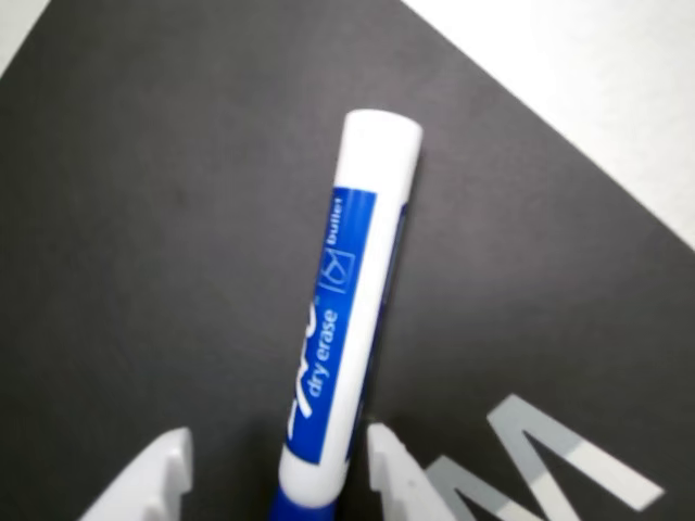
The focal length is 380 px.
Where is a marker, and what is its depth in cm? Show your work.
Location: (354, 294)
Opposite edges: (310, 312), (378, 325)
Apparent size = sqrt((378 - 310)^2 + (325 - 312)^2) = 69 px
True size ≈ 1.6 cm
Distance = focal length * true size / apparent size = 380 * 1.6 / 69 = 8.8 cm
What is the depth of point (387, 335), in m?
0.095
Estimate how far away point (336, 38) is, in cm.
9.4
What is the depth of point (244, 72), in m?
0.098
